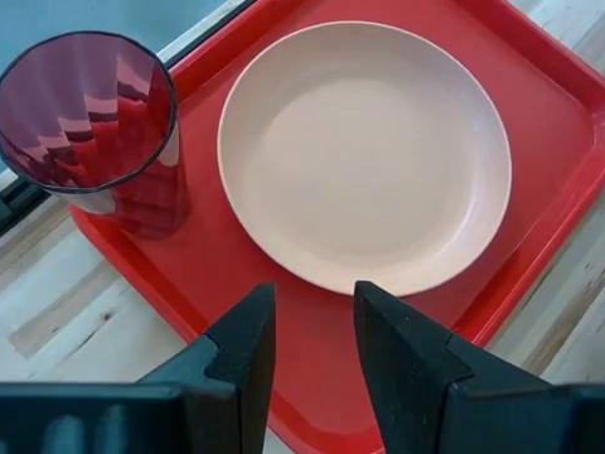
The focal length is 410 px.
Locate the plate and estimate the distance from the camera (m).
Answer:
(367, 157), 0.378 m

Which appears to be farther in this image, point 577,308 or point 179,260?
point 577,308

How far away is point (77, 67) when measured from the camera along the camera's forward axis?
0.218 metres

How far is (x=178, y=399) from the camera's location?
0.112ft

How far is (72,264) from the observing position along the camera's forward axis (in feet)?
1.066

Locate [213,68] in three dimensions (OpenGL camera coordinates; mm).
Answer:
(-84, 148, -379)

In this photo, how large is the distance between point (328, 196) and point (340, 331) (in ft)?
0.381

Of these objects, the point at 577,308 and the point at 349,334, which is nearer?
the point at 349,334

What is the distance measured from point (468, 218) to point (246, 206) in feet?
0.634

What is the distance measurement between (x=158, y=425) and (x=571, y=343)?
1.381 feet

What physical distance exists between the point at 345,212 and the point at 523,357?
0.196 m

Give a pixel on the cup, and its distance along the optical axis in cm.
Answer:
(92,120), 25.2 cm

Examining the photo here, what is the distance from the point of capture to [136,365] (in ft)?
1.026

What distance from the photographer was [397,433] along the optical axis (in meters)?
0.079

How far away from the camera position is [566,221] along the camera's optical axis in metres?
0.373

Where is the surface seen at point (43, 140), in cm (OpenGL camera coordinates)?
(-14.9, 5.0, -22.6)

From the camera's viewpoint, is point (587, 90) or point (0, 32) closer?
point (587, 90)

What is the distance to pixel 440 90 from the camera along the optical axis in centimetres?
39.1

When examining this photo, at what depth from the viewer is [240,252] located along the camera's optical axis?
345 mm
